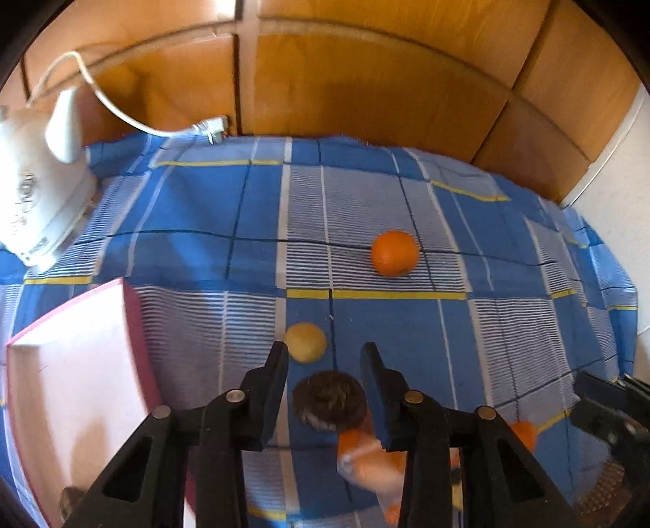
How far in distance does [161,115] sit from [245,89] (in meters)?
0.12

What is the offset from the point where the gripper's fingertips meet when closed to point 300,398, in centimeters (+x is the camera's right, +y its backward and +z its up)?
(-1.2, -0.1, -3.1)

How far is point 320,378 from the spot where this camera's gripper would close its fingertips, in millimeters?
23

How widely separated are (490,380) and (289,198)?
9.98 inches

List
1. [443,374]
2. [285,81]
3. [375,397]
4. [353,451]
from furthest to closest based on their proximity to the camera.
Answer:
[285,81] > [443,374] > [353,451] > [375,397]

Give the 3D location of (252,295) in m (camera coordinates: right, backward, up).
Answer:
(-0.050, -0.174, -0.009)

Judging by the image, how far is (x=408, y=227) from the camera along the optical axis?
0.23 meters

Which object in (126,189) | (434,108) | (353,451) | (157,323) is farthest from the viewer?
(434,108)

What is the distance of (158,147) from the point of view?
247 mm

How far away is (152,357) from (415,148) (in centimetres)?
41.7

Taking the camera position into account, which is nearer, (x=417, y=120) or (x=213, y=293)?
(x=213, y=293)

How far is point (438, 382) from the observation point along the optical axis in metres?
0.17

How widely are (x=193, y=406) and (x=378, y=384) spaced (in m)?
0.12

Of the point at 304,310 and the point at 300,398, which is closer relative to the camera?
the point at 300,398

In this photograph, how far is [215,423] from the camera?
0.06 meters

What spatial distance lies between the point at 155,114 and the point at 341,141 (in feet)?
0.88

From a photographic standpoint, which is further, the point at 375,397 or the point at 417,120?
the point at 417,120

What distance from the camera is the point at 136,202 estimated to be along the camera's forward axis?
0.651 ft

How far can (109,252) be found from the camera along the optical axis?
0.16 m

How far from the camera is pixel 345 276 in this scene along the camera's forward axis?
19.8 cm

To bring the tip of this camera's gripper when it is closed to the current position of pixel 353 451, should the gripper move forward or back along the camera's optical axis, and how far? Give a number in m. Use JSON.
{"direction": "back", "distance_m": 0.019}

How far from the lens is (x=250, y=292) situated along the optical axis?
17.5cm

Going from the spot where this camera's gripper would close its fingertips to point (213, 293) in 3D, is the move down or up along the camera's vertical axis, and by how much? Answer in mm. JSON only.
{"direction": "up", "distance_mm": 27}

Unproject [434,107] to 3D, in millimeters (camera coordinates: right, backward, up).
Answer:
(159, -263, 251)

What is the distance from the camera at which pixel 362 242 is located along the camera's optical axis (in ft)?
0.71

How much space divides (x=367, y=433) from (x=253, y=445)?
0.255ft

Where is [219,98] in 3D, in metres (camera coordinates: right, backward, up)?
(-0.132, -0.235, 0.237)
